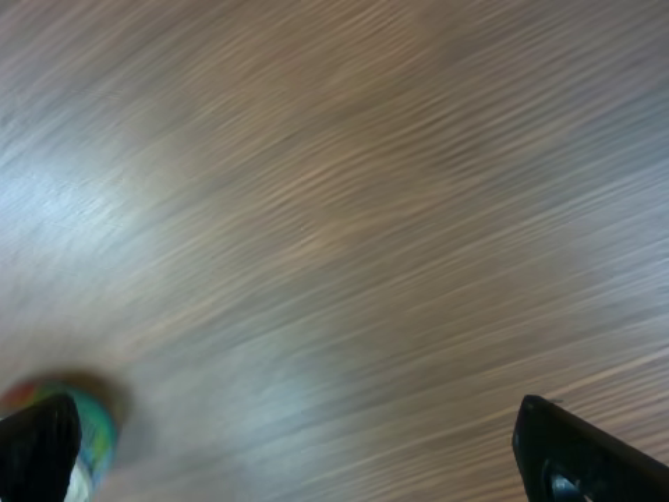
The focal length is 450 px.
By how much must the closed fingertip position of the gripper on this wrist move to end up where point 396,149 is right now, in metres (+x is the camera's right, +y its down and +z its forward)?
(0.033, -0.076, 0.094)

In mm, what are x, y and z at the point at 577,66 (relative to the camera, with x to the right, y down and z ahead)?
(91, -70, 177)

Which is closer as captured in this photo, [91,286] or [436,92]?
[436,92]

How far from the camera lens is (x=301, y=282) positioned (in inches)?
8.28

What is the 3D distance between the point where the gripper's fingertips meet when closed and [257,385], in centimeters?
14.6

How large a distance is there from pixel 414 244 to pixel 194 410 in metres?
0.15

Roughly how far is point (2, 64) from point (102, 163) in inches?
2.12

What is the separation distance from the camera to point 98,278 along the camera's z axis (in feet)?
0.68

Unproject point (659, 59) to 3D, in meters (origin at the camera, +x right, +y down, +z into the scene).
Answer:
(0.121, -0.071, 0.177)

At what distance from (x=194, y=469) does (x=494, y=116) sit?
241mm

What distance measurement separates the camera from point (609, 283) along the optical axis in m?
0.21

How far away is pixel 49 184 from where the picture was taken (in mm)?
190

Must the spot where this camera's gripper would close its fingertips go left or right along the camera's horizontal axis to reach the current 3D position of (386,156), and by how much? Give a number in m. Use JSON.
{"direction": "right", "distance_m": 0.029}

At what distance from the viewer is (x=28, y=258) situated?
0.20m

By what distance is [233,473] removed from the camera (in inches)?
10.09

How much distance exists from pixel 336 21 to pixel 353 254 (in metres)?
0.10

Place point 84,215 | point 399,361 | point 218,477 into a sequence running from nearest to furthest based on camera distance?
point 84,215 < point 399,361 < point 218,477

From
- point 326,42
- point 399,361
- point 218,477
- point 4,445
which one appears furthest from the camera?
point 218,477

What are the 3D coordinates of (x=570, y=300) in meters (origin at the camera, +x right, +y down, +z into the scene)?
(0.107, 0.023, 0.215)

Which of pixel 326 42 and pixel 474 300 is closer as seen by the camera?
pixel 326 42

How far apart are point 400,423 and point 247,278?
114 mm

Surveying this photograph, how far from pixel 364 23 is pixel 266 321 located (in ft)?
0.45

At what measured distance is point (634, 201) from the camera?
0.650 feet

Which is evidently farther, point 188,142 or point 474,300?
point 474,300

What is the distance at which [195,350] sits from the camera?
8.83 inches

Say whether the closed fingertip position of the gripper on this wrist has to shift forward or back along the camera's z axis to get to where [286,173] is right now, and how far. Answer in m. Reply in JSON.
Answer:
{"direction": "forward", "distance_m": 0.096}

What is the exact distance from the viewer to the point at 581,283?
0.21 meters
